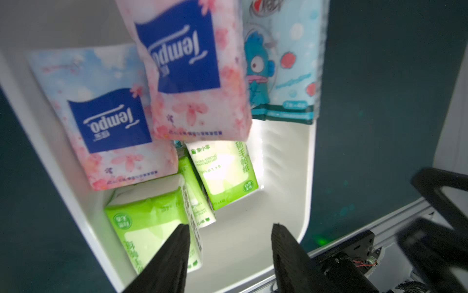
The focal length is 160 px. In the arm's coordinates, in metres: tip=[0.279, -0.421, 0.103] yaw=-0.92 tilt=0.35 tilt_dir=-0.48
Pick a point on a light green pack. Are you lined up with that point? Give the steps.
Light green pack: at (221, 159)
Spot straight below the gripper: (213, 186)
Gap right in the image ≈ 0.008 m
Gap up in the image ≈ 0.022 m
Image right, in the arm's axes = (cos(yaw), sin(yaw)) = (cos(-0.92), sin(-0.92)) = (0.606, -0.796)
Image up, in the arm's axes = (-sin(yaw), cos(yaw)) = (0.796, 0.606)
Move = gap right · image right + gap up · image up = 0.008 · (0.606, -0.796) + 0.022 · (0.796, 0.606) = (0.022, 0.007) m
Goal = tip + move = (0.279, -0.421) + (0.022, 0.007) = (0.301, -0.414) m
Distance to move = √(0.022² + 0.007²) = 0.023 m
Lined up (within 0.02 m)? 0.023 ≥ 0.02, so no
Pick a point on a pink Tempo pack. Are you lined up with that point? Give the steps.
Pink Tempo pack: at (187, 37)
Spot straight below the gripper: (213, 186)
Gap right in the image ≈ -0.016 m
Gap up in the image ≈ 0.094 m
Image right, in the arm's axes = (cos(yaw), sin(yaw)) = (cos(-0.92), sin(-0.92)) = (0.606, -0.796)
Image up, in the arm's axes = (-sin(yaw), cos(yaw)) = (0.796, 0.606)
Move = gap right · image right + gap up · image up = -0.016 · (0.606, -0.796) + 0.094 · (0.796, 0.606) = (0.065, 0.070) m
Goal = tip + move = (0.279, -0.421) + (0.065, 0.070) = (0.344, -0.351) m
Distance to move = √(0.065² + 0.070²) = 0.096 m
Lined up (within 0.02 m)? 0.096 ≥ 0.02, so no
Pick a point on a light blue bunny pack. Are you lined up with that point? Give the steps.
Light blue bunny pack: at (285, 26)
Spot straight below the gripper: (213, 186)
Gap right in the image ≈ 0.032 m
Gap up in the image ≈ 0.103 m
Image right, in the arm's axes = (cos(yaw), sin(yaw)) = (cos(-0.92), sin(-0.92)) = (0.606, -0.796)
Image up, in the arm's axes = (-sin(yaw), cos(yaw)) = (0.796, 0.606)
Move = gap right · image right + gap up · image up = 0.032 · (0.606, -0.796) + 0.103 · (0.796, 0.606) = (0.101, 0.037) m
Goal = tip + move = (0.279, -0.421) + (0.101, 0.037) = (0.380, -0.384) m
Distance to move = √(0.101² + 0.037²) = 0.108 m
Lined up (within 0.02 m)? 0.108 ≥ 0.02, so no
